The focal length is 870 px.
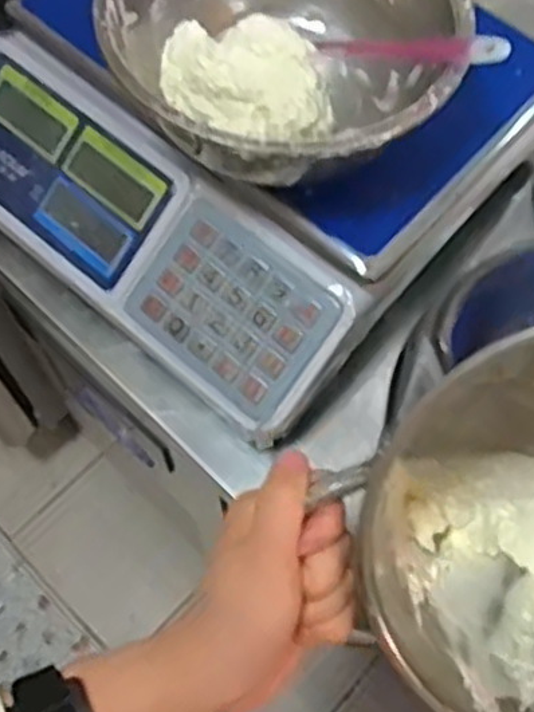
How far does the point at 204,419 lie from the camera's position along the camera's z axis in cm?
56.8

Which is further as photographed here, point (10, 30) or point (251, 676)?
point (10, 30)

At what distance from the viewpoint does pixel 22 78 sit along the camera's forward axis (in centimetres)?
59.0

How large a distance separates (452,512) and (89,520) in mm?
892

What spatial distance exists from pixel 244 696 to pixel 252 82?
0.334 m

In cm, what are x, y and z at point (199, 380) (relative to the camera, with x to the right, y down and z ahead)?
(-4.2, 1.4, 55.1)

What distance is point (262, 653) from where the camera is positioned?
1.281 ft

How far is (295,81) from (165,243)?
132mm

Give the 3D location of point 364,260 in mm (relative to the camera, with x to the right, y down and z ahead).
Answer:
(57, -56, 505)

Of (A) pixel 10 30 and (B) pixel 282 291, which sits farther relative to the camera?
(A) pixel 10 30

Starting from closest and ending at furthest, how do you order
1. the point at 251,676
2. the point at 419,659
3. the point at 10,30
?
the point at 251,676, the point at 419,659, the point at 10,30

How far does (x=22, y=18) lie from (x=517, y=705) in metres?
0.523

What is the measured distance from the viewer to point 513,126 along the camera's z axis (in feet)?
1.801

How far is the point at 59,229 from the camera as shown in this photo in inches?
23.00

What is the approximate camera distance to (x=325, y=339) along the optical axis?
52.1cm

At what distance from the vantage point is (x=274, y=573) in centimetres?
38.6

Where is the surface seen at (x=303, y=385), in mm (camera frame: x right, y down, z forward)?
(23, 17, 528)

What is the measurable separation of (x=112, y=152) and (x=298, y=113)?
0.146 metres

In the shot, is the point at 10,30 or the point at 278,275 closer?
the point at 278,275

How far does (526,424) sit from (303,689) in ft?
2.622

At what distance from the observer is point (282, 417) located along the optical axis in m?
0.532

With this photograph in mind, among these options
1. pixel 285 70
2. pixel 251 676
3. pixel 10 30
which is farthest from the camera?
pixel 10 30

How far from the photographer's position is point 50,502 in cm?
132.1
